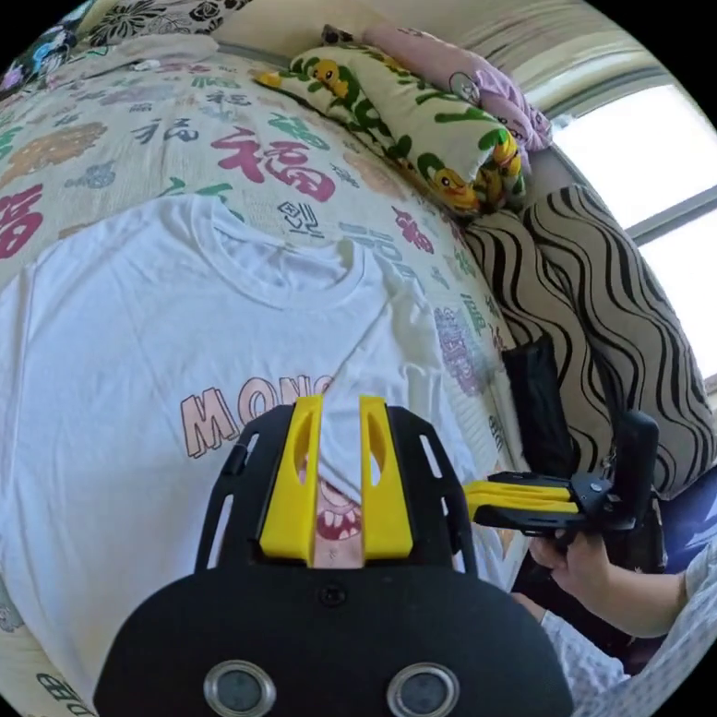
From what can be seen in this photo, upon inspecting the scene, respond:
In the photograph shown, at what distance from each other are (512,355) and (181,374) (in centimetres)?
48.4

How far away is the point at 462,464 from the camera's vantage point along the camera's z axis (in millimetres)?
283

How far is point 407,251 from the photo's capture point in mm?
451

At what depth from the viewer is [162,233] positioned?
0.182m

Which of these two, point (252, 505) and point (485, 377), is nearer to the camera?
point (252, 505)

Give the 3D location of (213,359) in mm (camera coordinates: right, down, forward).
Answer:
(-109, -1, 177)

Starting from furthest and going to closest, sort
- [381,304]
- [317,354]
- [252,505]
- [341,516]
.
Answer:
[381,304] > [317,354] > [341,516] > [252,505]

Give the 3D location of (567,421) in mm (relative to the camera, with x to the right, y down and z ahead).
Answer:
(611, 160, 599)

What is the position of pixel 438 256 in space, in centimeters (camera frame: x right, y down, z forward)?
(18.2, -23.3, 55.3)

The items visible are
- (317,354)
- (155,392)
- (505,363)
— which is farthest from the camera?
(505,363)

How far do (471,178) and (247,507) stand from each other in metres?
0.834

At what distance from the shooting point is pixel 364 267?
336 mm

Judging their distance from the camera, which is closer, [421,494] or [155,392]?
[421,494]

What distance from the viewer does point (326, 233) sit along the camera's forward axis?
0.323 m

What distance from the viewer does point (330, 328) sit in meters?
0.259

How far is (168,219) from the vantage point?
180mm

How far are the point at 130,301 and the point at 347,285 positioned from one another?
0.736ft

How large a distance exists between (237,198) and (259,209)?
0.030 m

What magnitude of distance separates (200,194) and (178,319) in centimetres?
16.5

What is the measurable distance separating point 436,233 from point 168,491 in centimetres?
72.1

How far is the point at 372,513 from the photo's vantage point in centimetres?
6.4

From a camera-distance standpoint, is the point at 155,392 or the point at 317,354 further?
the point at 317,354

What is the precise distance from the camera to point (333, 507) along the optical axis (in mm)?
187
